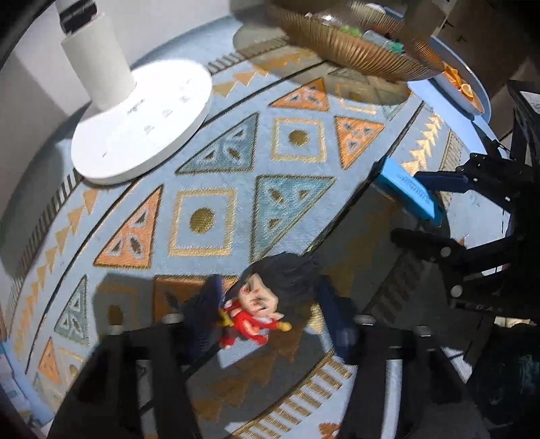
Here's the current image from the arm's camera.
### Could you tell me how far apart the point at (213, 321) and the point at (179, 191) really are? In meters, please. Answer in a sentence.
The straight-line distance between the point at (213, 321) and the point at (179, 191) is 0.092 m.

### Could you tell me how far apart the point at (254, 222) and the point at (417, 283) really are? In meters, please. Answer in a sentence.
The straight-line distance between the point at (254, 222) and the point at (417, 283) is 0.141 m.

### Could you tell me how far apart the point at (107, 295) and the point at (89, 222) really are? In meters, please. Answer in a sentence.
The straight-line distance between the point at (107, 295) and the point at (89, 222) is 0.064 m.

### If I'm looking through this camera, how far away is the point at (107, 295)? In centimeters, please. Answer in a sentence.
From where the picture was taken, the point at (107, 295) is about 11.4 cm away.

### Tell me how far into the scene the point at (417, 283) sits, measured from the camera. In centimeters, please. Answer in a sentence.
The distance between the lens and the point at (417, 283) is 13.3 cm.

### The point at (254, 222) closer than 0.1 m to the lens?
no

